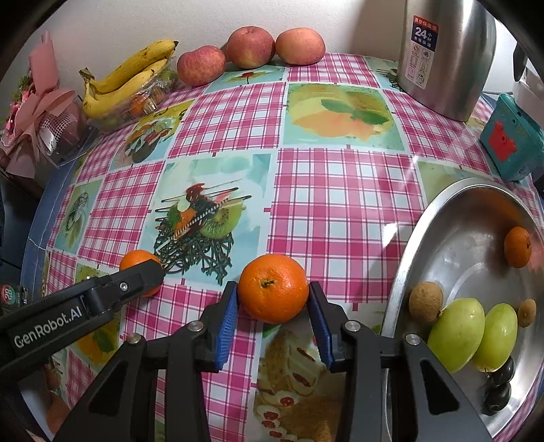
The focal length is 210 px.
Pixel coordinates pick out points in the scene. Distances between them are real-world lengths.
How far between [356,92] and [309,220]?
179 millimetres

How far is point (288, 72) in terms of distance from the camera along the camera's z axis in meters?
0.229

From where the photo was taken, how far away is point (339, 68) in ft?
0.720

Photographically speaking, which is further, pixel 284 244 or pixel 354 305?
pixel 284 244

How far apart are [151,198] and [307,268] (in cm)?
16.4

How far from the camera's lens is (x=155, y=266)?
127mm

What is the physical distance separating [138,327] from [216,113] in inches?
9.38

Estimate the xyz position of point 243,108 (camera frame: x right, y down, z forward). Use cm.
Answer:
(-3.1, -14.1, 20.4)

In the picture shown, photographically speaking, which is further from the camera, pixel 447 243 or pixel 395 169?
pixel 395 169

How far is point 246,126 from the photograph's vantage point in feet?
0.629

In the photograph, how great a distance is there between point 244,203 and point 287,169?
0.044 metres

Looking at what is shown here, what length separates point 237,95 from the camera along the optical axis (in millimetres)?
219

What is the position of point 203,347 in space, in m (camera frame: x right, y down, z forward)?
(-0.026, 0.044, 0.069)

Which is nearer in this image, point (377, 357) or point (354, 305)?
point (377, 357)

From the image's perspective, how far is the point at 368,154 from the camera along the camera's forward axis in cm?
15.7

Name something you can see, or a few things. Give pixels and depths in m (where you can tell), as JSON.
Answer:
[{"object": "teal box", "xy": [510, 146]}, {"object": "steel bowl", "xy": [442, 218], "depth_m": 0.102}, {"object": "steel thermos jug", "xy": [445, 54]}, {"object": "pink wrapped bouquet", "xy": [36, 108]}]

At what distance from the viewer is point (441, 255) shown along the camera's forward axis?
0.375ft

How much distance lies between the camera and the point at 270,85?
0.217m
